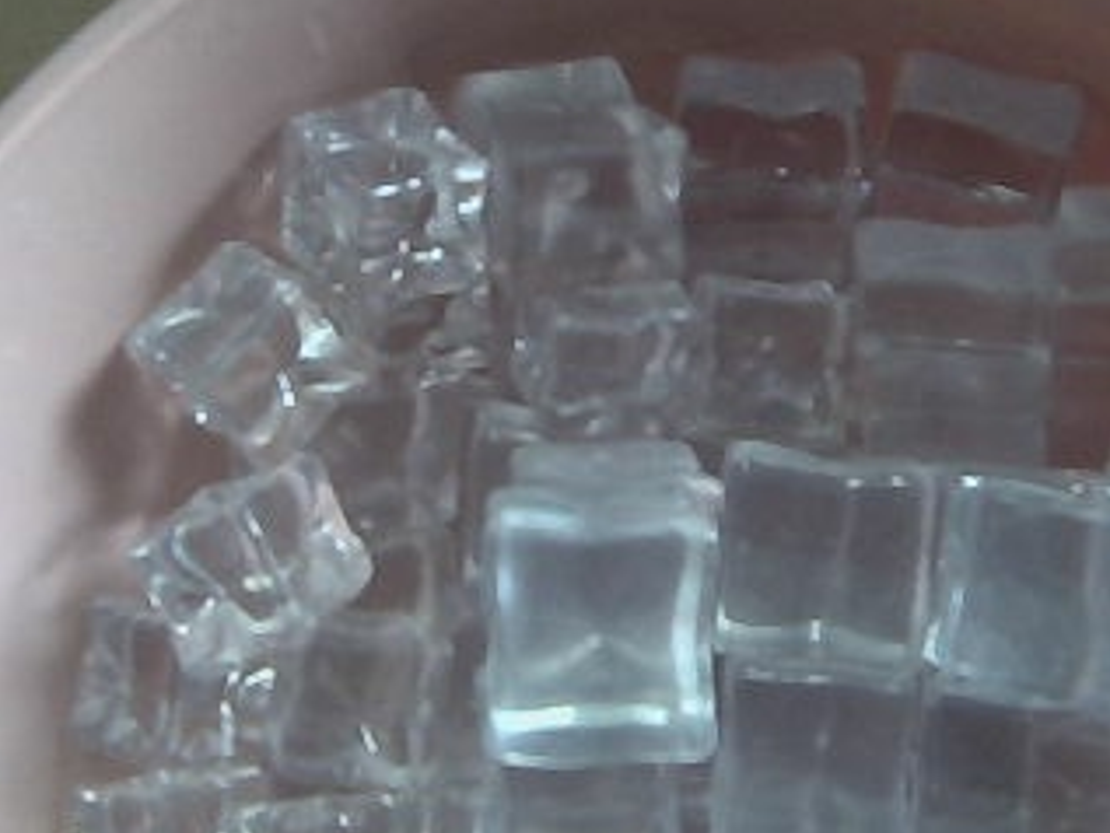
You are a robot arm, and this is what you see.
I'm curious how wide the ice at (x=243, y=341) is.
I'd estimate 2.3 centimeters.
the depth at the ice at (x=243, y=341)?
19.2 centimeters or so.
